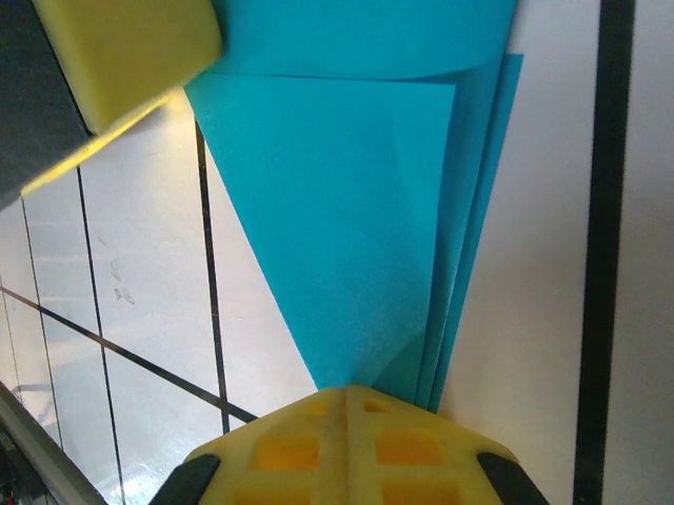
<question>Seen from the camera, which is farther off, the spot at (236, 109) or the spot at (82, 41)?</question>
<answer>The spot at (236, 109)</answer>
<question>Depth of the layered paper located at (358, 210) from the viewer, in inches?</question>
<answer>3.3 in</answer>
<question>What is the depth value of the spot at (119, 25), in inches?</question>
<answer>3.2 in</answer>
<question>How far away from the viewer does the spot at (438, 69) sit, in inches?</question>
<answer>2.7 in</answer>
